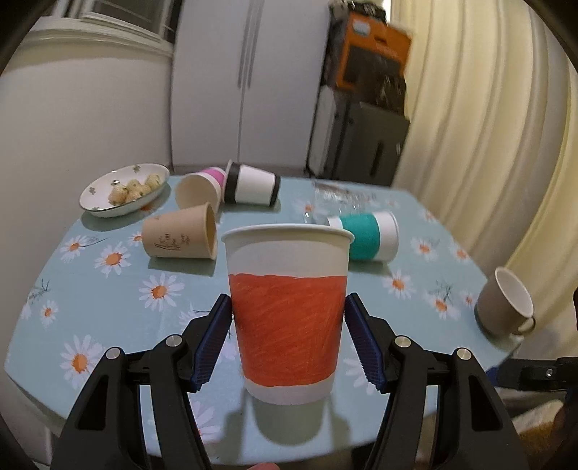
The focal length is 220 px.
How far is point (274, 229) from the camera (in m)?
0.094
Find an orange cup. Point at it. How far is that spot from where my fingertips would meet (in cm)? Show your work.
Where the fingertips would meet: pixel (289, 300), depth ≈ 13.1 cm
Orange cup: pixel (288, 318), depth ≈ 9.3 cm
Forward = object depth - fingertip depth = 9.3 - 13.1 = -3.8 cm
Right of the fingertips ≈ -0.1 cm
Down from the fingertips ≈ -0.2 cm
Straight-line distance = √(forward² + right² + down²) = √((-3.8)² + (-0.1)² + (-0.2)²) = 3.8 cm
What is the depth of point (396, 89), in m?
0.891
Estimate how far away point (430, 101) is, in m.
0.840
